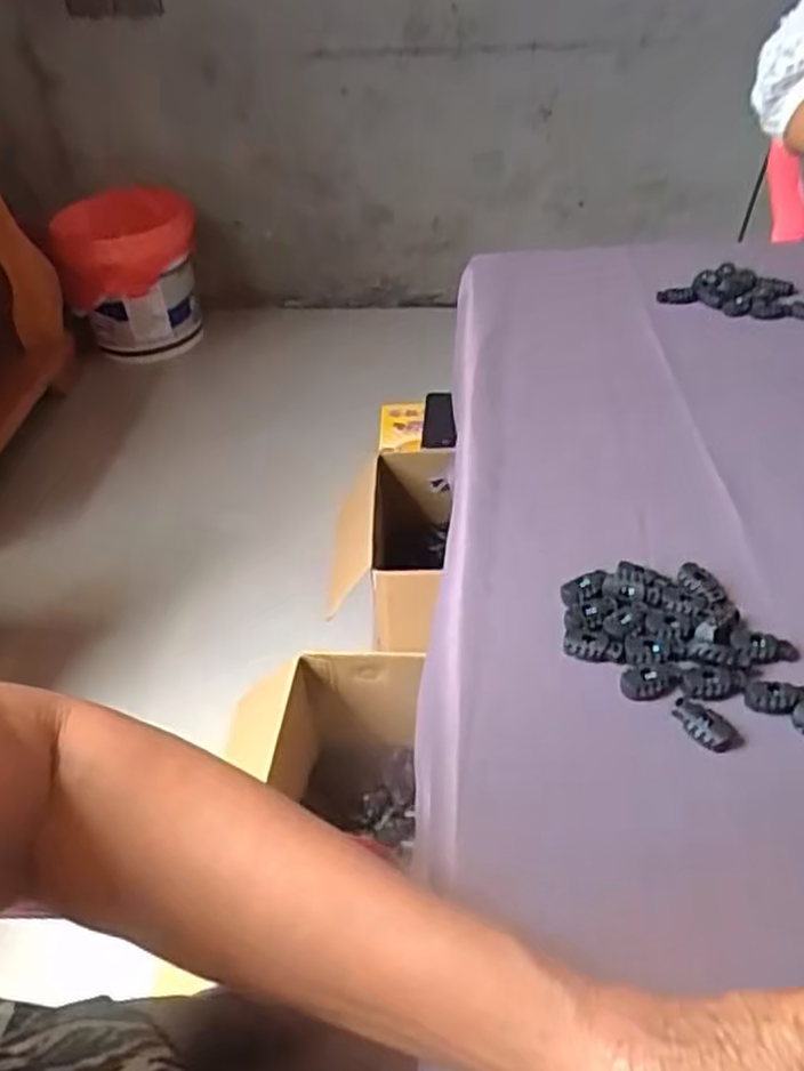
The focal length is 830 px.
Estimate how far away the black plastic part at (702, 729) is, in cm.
37.4
